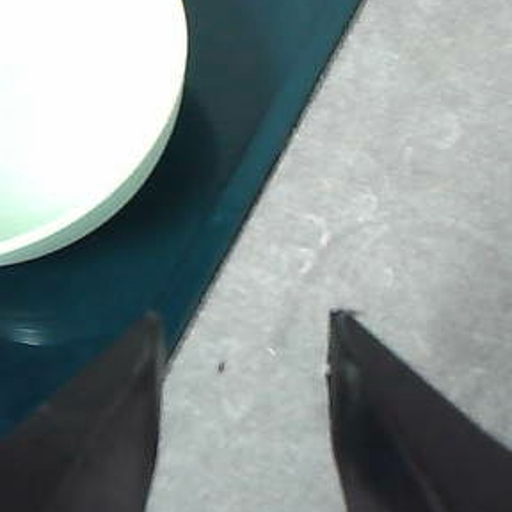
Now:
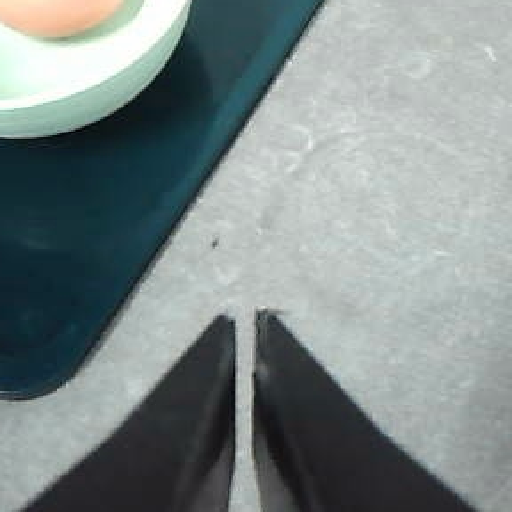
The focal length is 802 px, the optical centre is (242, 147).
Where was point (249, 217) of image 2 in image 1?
[259, 333]
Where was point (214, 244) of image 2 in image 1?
[220, 368]
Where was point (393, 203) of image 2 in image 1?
[424, 309]
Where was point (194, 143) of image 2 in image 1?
[192, 244]
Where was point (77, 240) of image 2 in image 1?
[65, 373]
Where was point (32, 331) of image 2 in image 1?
hidden
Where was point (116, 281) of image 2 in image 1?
hidden
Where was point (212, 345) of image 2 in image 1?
on the gripper
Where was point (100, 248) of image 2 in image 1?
hidden
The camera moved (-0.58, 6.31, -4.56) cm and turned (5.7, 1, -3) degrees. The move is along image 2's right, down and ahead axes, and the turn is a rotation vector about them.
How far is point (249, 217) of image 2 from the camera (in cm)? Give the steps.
Same point in image 1: (259, 333)
Lens distortion: small
With the camera's turn undone = (259, 333) rotated by (-5.7, -1, 3) degrees = (233, 420)
Shift in y = 420 - 217 = 203 px
Pixels from centre = 420 - 147 = 273 px
Depth = (focal length × move down - pixels from centre × move ahead) / shift = (802 × 6.31 - 273 × (-4.56)) / 203 = (5060.62 - (-1244.88)) / 203 = 6305.5 / 203 = 31.1 cm
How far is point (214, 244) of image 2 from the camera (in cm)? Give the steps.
Same point in image 1: (220, 368)
Lens distortion: small
With the camera's turn undone = (220, 368) rotated by (-5.7, -1, 3) degrees = (191, 455)
Shift in y = 455 - 244 = 211 px
Pixels from centre = 455 - 147 = 308 px
Depth = (focal length × move down - pixels from centre × move ahead) / shift = (802 × 6.31 - 308 × (-4.56)) / 211 = (5060.62 - (-1404.48)) / 211 = 6465.1 / 211 = 30.6 cm
